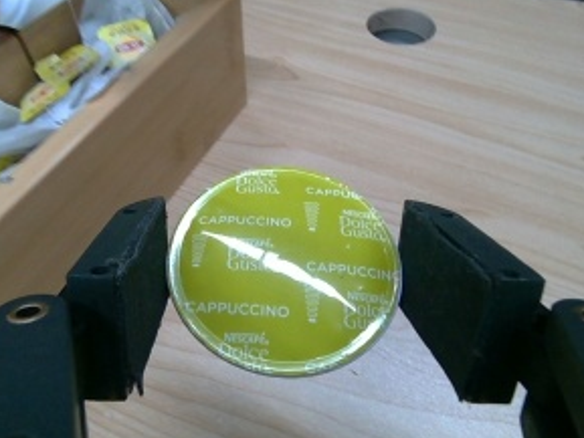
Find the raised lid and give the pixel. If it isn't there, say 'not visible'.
not visible
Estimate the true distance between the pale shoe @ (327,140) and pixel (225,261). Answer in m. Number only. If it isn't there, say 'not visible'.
not visible
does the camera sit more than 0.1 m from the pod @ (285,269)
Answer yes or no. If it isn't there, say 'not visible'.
no
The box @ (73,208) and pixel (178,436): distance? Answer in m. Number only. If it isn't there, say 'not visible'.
0.098
